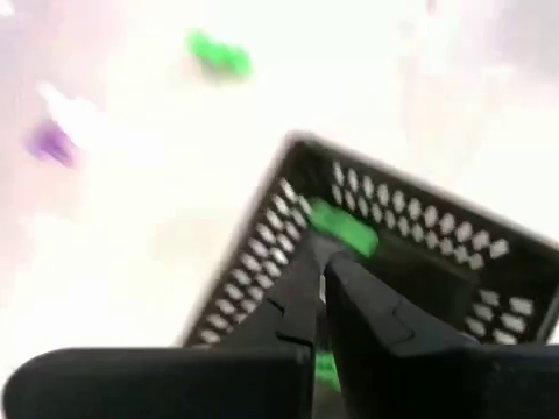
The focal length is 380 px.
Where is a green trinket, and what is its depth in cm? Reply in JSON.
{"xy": [340, 227], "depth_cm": 18.0}
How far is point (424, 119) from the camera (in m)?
0.198
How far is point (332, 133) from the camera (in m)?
0.206
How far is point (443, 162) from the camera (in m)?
0.192
